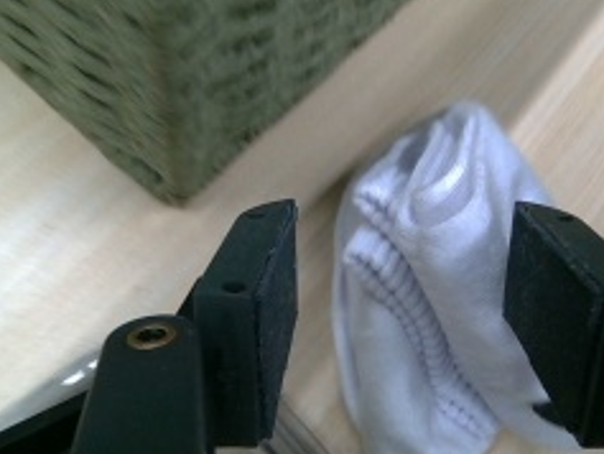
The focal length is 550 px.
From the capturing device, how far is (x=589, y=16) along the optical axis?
23.1 cm

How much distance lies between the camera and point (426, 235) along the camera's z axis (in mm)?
104

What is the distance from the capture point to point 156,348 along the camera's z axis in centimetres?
7.2

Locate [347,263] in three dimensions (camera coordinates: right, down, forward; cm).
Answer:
(1.0, 0.8, 12.2)

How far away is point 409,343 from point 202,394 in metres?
0.08

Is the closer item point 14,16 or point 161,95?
point 161,95

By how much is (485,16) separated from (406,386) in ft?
0.53

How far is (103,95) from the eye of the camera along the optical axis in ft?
0.46

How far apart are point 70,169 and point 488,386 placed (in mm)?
132

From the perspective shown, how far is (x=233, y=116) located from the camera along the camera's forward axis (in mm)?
150

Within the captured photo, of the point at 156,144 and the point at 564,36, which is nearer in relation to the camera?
the point at 156,144

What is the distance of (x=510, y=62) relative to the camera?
0.21 meters

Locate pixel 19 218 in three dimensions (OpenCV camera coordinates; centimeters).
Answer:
(-7.8, -0.2, 16.3)

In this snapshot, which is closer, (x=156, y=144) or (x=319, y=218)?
(x=156, y=144)

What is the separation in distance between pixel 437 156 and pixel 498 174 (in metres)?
0.02

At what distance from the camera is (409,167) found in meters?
0.12

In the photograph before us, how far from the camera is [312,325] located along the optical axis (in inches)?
6.34
